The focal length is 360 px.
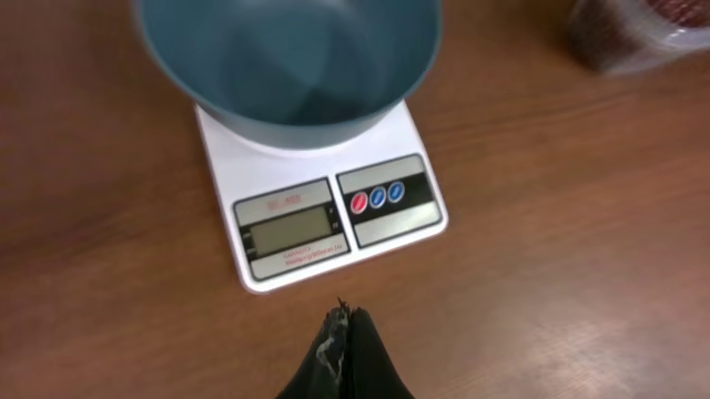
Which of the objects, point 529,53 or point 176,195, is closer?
point 176,195

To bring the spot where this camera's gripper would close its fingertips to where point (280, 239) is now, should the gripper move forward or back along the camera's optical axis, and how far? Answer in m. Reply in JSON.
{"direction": "forward", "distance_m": 0.150}

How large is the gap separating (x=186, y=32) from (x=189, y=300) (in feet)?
0.572

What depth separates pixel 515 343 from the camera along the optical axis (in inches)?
10.62

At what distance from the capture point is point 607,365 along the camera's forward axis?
0.911ft

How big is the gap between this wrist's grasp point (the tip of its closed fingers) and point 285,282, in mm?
155

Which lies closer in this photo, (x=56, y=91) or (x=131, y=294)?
(x=131, y=294)

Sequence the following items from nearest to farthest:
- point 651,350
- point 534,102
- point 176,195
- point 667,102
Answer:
point 176,195 < point 651,350 < point 534,102 < point 667,102

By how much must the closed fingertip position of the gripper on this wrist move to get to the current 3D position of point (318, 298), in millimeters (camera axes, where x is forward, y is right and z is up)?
(160, -25, -36)

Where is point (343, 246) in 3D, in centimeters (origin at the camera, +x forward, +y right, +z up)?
(25.4, -0.9, -3.3)

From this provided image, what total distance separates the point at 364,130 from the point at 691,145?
0.373m

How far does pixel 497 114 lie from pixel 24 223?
37.8cm

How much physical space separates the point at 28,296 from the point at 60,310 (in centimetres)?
2.2

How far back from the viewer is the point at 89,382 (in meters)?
0.216

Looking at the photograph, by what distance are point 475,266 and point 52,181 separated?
0.314m

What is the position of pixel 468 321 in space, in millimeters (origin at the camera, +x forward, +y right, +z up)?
(269, 84, -91)

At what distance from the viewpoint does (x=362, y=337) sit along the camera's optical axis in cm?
7.5

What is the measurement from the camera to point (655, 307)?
0.988 ft

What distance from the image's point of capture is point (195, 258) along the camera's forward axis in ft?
0.816

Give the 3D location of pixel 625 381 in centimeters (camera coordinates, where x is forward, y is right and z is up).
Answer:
(27.6, 20.8, -14.1)

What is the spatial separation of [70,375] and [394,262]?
0.714 feet

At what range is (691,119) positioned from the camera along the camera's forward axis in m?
0.380

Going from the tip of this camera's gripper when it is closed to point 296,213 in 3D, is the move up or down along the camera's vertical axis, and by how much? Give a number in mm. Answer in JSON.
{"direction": "up", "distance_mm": 24}

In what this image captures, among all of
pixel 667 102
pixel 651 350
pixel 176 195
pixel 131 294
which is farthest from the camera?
pixel 667 102

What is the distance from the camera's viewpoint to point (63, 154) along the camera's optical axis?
25.5cm

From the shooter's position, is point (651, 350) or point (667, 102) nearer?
point (651, 350)

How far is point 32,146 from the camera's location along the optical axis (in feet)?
0.831
